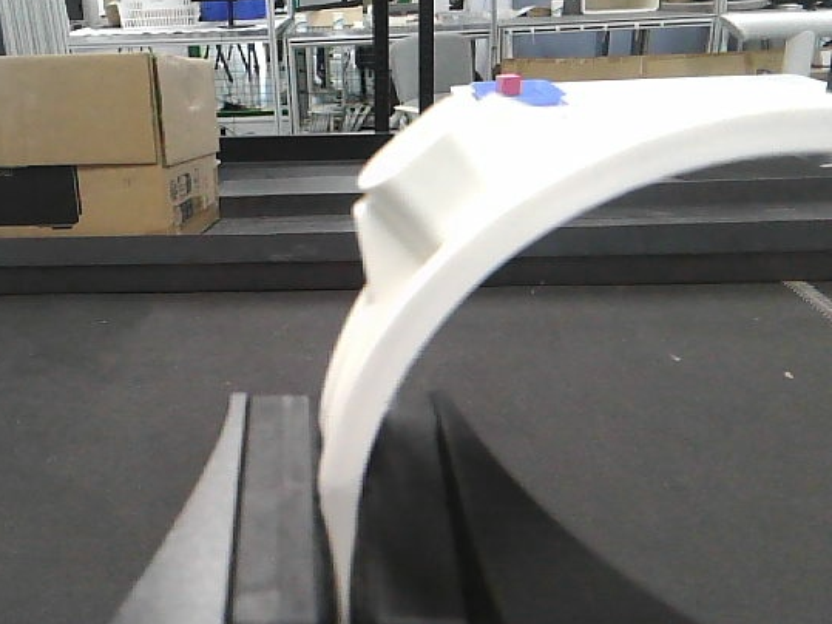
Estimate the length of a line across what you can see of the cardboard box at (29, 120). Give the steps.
Physical size: about 21.6 cm
Endpoints: (28, 57), (31, 234)
Apparent size = sqrt((31 - 28)^2 + (234 - 57)^2) = 177 px
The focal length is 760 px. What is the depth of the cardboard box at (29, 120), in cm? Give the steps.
Depth = focal length * physical size / apparent size = 760 * 21.6 / 177 = 92.7 cm
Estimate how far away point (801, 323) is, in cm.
79.0
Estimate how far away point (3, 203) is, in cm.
94.5
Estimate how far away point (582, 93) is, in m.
0.10
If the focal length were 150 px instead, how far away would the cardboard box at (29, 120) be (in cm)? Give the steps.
Depth = focal length * physical size / apparent size = 150 * 21.6 / 177 = 18.3 cm
